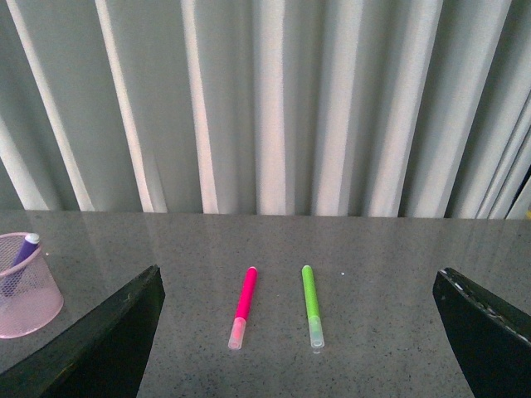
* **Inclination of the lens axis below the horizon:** 27 degrees
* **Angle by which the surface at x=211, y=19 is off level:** 87 degrees
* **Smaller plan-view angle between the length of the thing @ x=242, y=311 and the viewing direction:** 7 degrees
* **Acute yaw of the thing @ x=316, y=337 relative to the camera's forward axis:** 1 degree
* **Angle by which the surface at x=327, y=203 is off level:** 86 degrees
